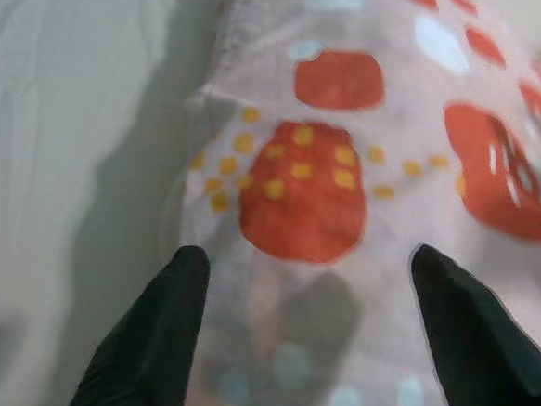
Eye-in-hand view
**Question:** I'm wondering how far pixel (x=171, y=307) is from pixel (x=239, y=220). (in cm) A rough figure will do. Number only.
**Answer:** 7

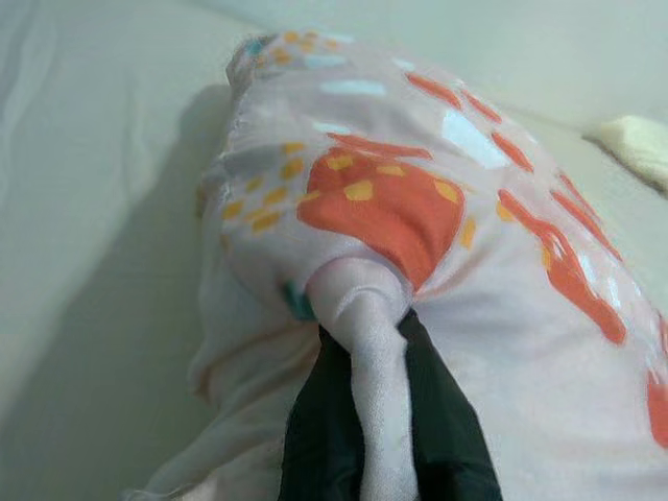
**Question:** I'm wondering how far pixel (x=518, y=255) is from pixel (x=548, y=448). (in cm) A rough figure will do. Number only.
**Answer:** 6

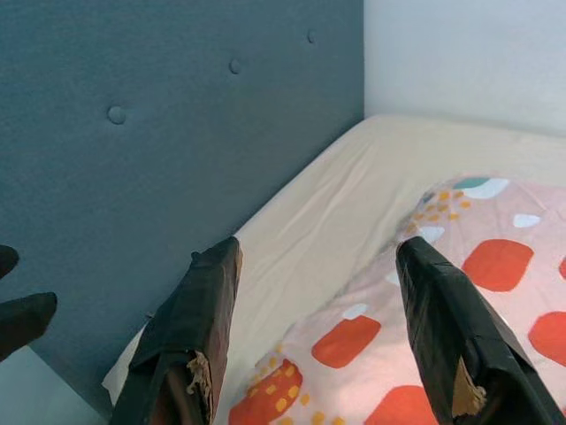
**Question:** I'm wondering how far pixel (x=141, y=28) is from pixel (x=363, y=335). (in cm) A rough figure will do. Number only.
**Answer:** 42

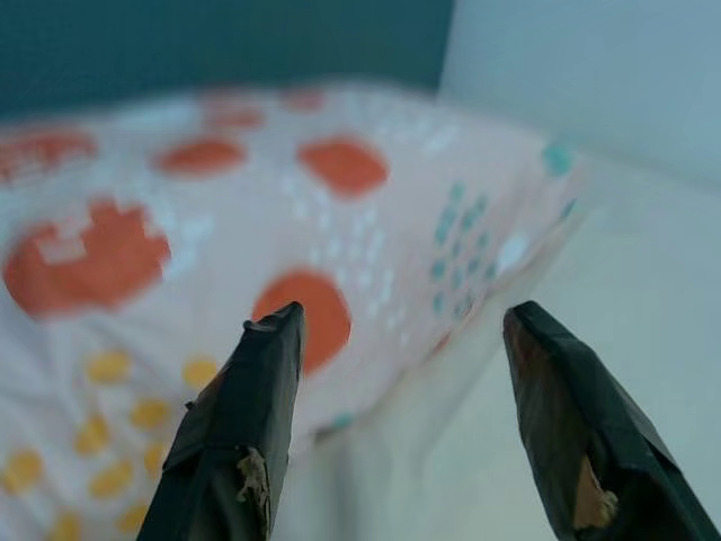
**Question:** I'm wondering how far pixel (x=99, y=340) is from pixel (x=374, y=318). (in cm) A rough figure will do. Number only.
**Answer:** 14

